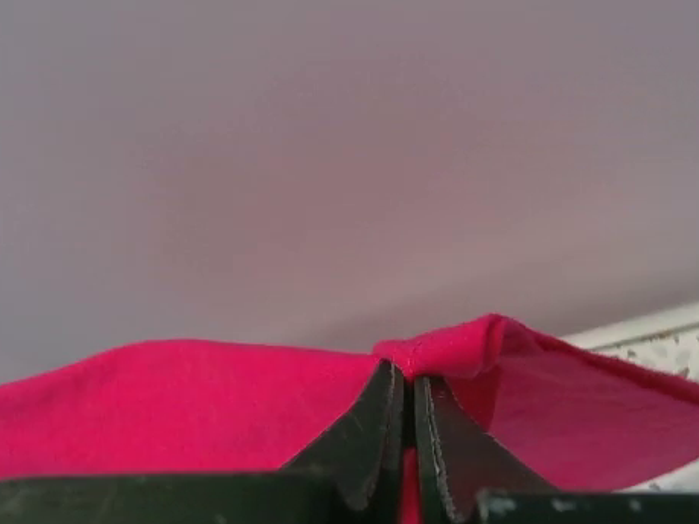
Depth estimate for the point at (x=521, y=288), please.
0.518 meters
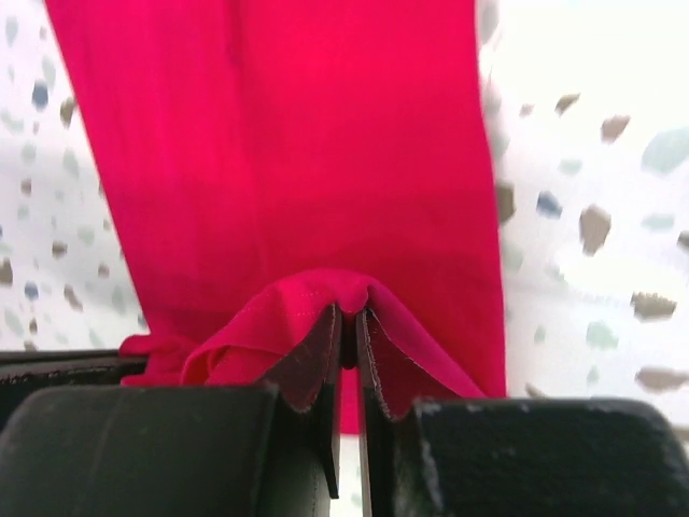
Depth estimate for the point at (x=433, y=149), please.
0.184 meters
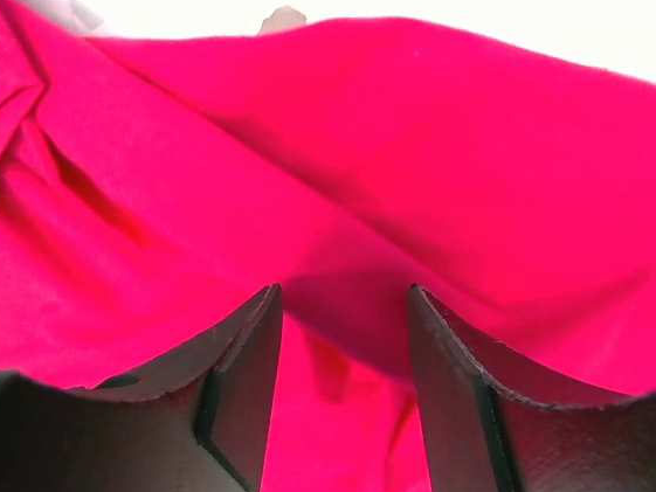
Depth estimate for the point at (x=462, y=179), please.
0.159 meters
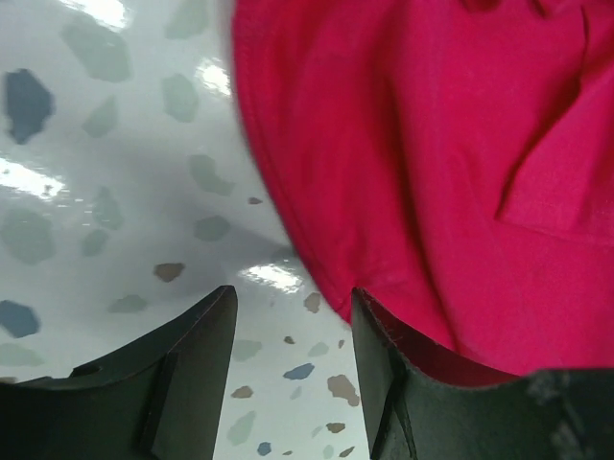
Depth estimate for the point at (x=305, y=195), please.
0.154 meters
